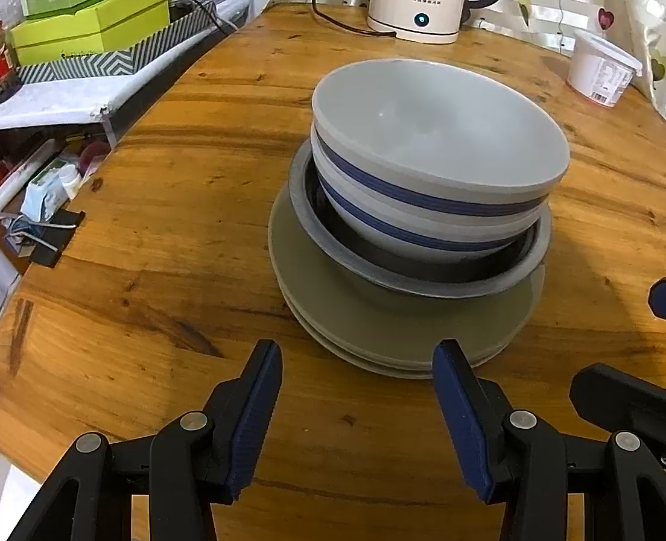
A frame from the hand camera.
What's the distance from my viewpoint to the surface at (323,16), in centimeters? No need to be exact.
45 centimeters, roughly.
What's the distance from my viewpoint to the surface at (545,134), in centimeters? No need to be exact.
14 centimeters, roughly.
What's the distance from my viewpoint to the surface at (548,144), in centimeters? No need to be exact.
13 centimeters, roughly.
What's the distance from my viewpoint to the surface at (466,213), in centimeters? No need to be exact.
11 centimeters, roughly.
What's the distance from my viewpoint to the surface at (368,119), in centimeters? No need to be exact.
16 centimeters, roughly.
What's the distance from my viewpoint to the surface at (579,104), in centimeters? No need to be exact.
39 centimeters, roughly.
